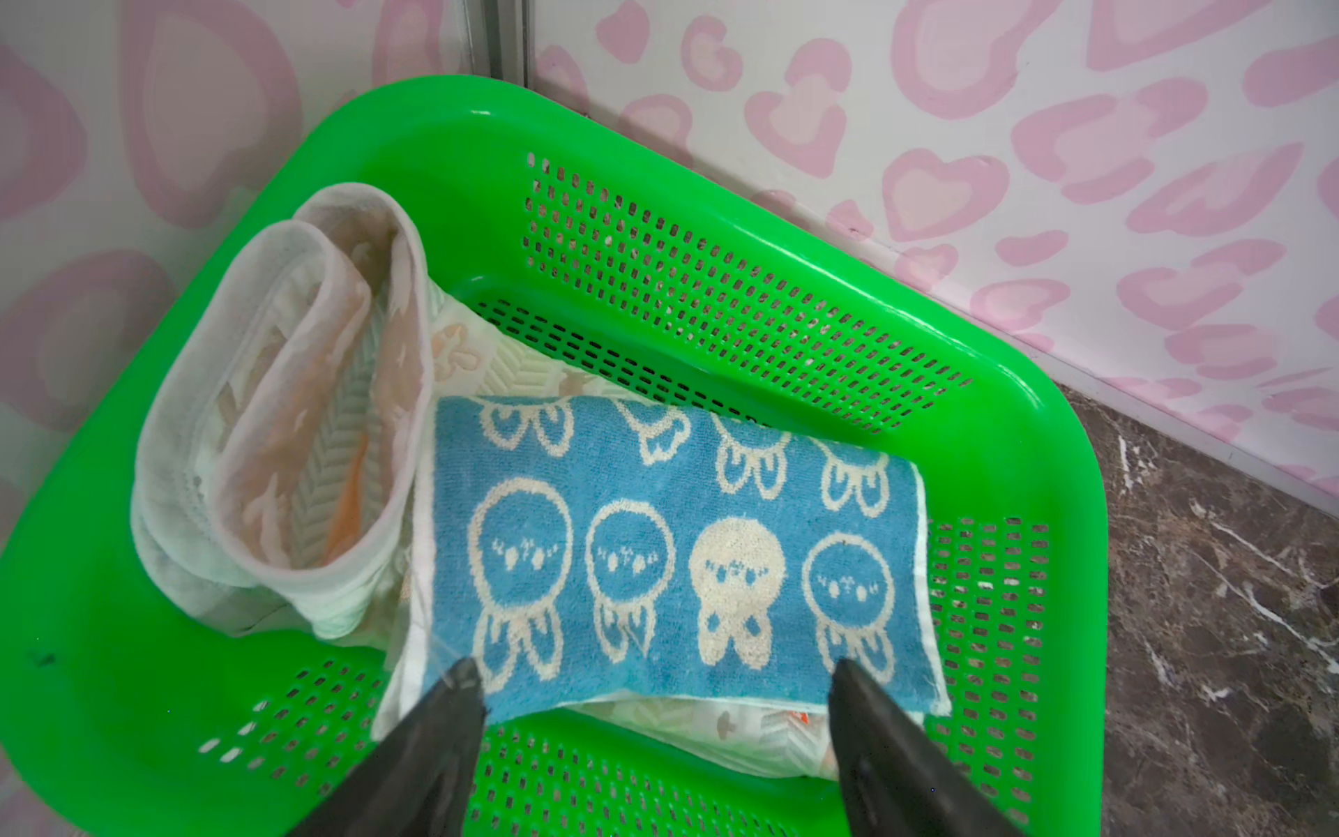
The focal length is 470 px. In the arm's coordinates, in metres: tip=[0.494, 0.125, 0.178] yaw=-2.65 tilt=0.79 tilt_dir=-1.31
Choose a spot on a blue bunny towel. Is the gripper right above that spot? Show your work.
Blue bunny towel: at (671, 550)
Going straight down, the gripper lands at: (583, 626)
Gap right in the image: about 0.042 m
Gap up in the image: about 0.031 m
Image right, in the arm's axes = (cos(yaw), sin(yaw)) = (cos(-2.65), sin(-2.65)) = (-0.882, -0.472)
Image up, in the arm's axes = (-sin(yaw), cos(yaw)) = (0.472, -0.882)
Move = gap right * image right + gap up * image up = 0.042 * (-0.882, -0.472) + 0.031 * (0.472, -0.882) = (-0.022, -0.047) m
New position = tip + move = (0.494, 0.125) + (-0.022, -0.047) = (0.472, 0.078) m
Length of the move = sqrt((-0.022)^2 + (-0.047)^2) = 0.052 m
Lined up (within 0.02 m)? 0.052 >= 0.02, so no
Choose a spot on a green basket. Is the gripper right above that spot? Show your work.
Green basket: at (169, 727)
Going straight down, the gripper lands at: (583, 626)
Gap right in the image: about -0.126 m
Gap up in the image: about -0.019 m
Image right, in the arm's axes = (cos(yaw), sin(yaw)) = (cos(-2.65), sin(-2.65)) = (-0.882, -0.472)
Image up, in the arm's axes = (-sin(yaw), cos(yaw)) = (0.472, -0.882)
Move = gap right * image right + gap up * image up = -0.126 * (-0.882, -0.472) + (-0.019) * (0.472, -0.882) = (0.102, 0.076) m
New position = tip + move = (0.494, 0.125) + (0.102, 0.076) = (0.596, 0.201) m
Length of the move = sqrt(0.102^2 + 0.076^2) = 0.127 m
Lined up (within 0.02 m)? 0.127 >= 0.02, so no
